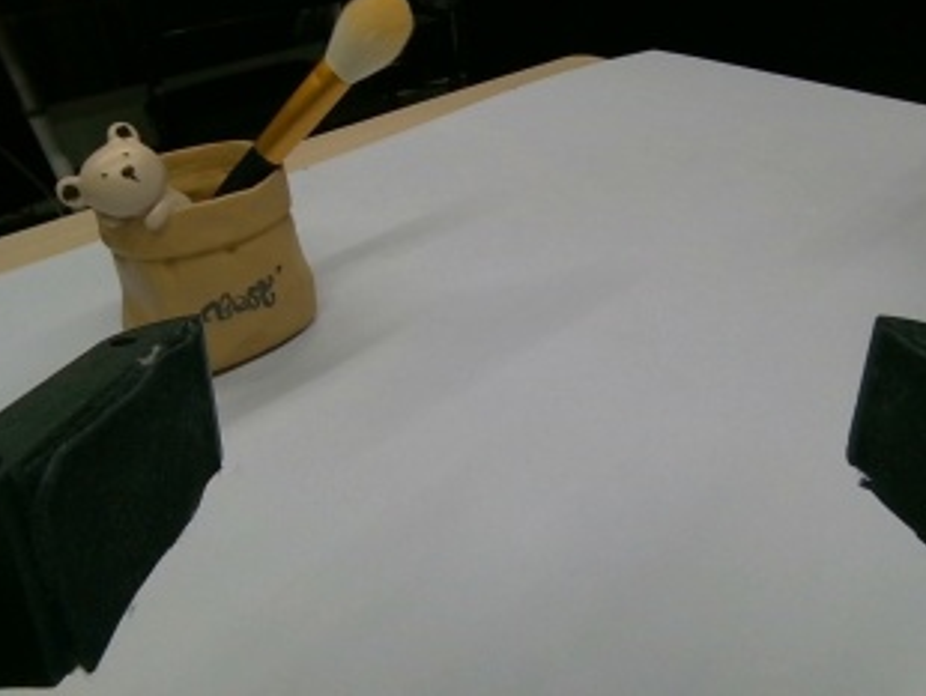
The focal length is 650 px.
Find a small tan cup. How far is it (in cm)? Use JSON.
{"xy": [219, 270], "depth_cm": 25.8}
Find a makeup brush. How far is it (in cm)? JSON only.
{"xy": [371, 28], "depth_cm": 23.1}
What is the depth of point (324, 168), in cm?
45.4
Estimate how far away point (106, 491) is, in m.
0.067
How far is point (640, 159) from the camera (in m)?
0.442
